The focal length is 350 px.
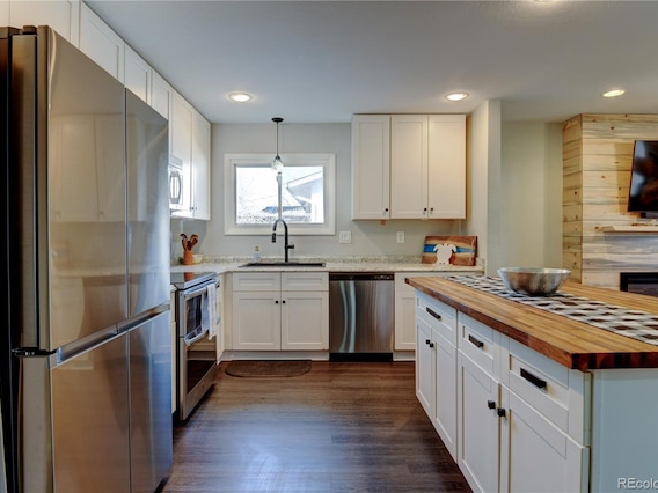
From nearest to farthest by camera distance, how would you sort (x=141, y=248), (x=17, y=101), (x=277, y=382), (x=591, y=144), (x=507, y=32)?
(x=17, y=101)
(x=141, y=248)
(x=507, y=32)
(x=277, y=382)
(x=591, y=144)

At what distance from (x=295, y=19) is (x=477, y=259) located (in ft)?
8.33

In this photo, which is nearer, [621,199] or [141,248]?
[141,248]

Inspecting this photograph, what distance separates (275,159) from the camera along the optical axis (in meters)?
3.45

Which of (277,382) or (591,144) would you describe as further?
(591,144)

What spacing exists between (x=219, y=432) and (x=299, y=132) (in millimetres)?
2907

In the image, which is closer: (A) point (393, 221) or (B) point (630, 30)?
(B) point (630, 30)

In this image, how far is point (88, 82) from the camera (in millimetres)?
1116

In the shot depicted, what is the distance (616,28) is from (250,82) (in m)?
2.33

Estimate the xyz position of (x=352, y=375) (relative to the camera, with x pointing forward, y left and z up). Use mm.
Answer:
(3005, -198, -1094)

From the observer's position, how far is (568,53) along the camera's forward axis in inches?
92.3

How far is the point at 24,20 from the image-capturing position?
1.37 meters

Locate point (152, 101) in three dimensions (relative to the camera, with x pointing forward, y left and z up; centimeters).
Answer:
(241, 121, 100)

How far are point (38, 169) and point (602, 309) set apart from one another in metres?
1.94

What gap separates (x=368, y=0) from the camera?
1.78m

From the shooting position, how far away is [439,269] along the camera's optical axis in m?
3.26

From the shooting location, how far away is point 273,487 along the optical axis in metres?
1.68

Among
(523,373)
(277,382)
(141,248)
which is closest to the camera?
(523,373)

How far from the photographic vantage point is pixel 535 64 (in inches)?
97.5

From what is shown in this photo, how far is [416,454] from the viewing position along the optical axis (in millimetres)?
1934

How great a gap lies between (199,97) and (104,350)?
244cm

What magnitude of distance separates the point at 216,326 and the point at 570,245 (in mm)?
3549

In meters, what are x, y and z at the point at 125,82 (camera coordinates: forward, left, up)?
(2.09, 1.22, 0.98)
